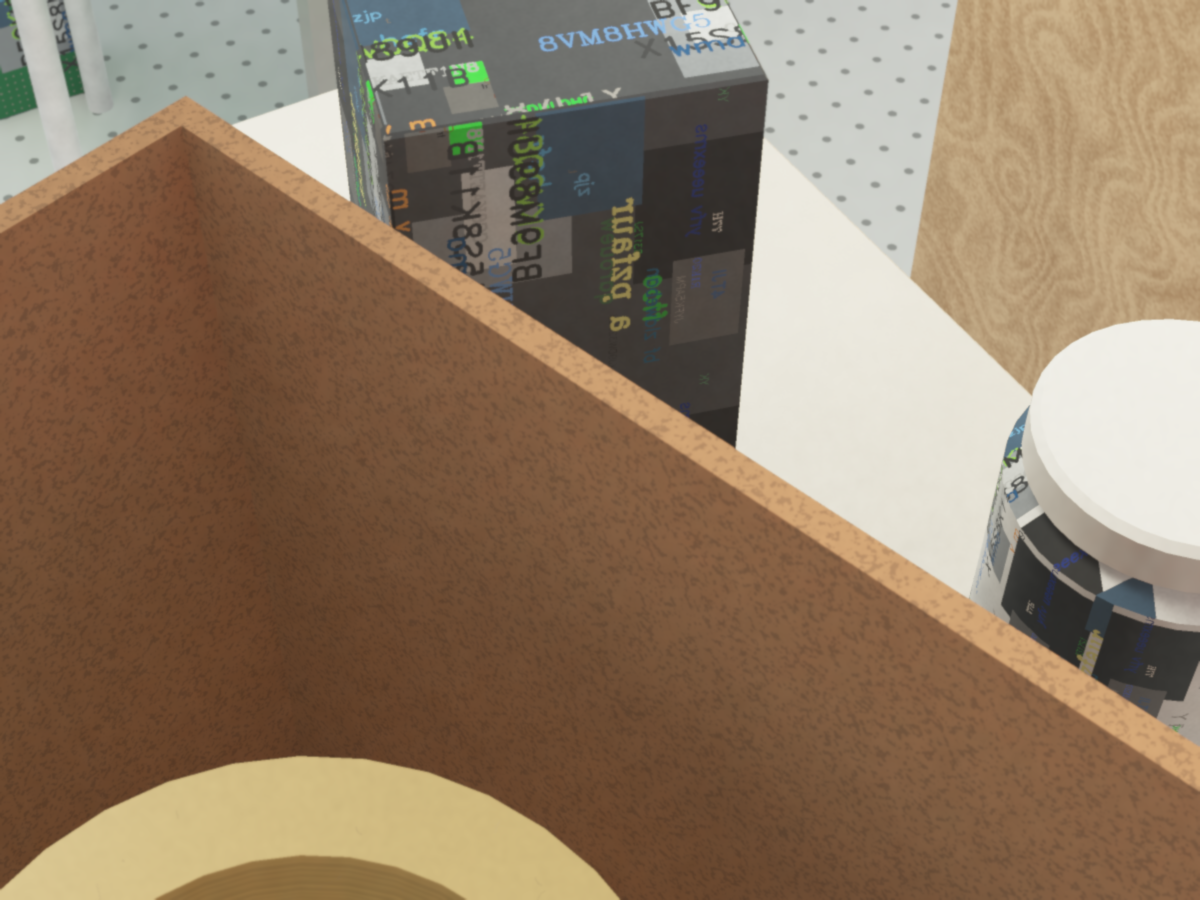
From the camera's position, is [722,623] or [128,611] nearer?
[722,623]

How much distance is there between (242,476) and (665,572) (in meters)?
0.122

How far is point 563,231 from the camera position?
1.205 feet

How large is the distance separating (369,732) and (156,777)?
0.047 meters

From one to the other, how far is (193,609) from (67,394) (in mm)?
76

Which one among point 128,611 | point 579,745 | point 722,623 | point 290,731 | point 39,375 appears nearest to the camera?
point 722,623

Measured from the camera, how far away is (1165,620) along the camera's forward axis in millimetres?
419

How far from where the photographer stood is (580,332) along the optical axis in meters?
0.388

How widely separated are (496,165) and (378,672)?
4.39 inches

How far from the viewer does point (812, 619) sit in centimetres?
27.6

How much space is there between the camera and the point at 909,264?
202.7 cm

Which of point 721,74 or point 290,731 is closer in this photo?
point 721,74

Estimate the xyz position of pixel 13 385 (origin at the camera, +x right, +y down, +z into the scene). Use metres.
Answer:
(-0.098, -0.011, 0.324)

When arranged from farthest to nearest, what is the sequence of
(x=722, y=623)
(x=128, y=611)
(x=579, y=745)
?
(x=128, y=611)
(x=579, y=745)
(x=722, y=623)

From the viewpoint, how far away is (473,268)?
0.368 metres

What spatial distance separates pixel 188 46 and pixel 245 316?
201.9 centimetres

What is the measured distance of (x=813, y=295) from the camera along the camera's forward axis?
618 mm

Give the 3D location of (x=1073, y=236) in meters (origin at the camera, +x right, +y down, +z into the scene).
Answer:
(0.207, -0.093, 0.847)

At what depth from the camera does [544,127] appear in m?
0.348

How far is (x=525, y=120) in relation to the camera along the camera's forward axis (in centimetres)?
34.6

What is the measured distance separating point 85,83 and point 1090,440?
6.245ft

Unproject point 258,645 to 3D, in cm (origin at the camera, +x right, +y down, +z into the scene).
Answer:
(-7.4, 4.3, 42.3)

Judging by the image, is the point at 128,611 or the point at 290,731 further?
the point at 290,731
